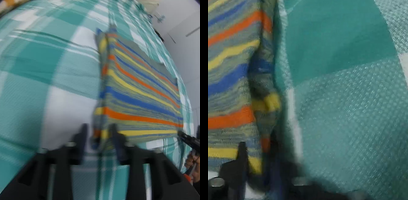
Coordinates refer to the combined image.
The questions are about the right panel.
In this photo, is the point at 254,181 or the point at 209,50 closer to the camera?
the point at 254,181

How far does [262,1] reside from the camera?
13.1 centimetres

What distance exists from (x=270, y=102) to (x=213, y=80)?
0.190 feet

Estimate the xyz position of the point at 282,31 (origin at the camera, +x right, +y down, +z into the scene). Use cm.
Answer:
(-1.7, -5.1, 12.8)

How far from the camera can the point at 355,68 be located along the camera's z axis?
0.320 feet

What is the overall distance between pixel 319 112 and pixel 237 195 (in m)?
0.06

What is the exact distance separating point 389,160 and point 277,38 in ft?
0.36

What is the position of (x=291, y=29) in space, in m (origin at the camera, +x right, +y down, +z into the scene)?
(-0.010, -0.051, 0.124)

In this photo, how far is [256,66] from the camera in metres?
0.12

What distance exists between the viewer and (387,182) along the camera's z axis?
0.08 m

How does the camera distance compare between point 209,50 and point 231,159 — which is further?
point 209,50

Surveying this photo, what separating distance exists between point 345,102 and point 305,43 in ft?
0.16

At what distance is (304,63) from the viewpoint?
0.11 metres

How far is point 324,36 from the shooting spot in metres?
0.11

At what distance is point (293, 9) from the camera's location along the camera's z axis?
130mm

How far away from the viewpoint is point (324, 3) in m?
0.12

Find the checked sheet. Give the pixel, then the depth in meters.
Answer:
(373, 46), 0.096 meters

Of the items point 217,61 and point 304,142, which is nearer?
point 304,142
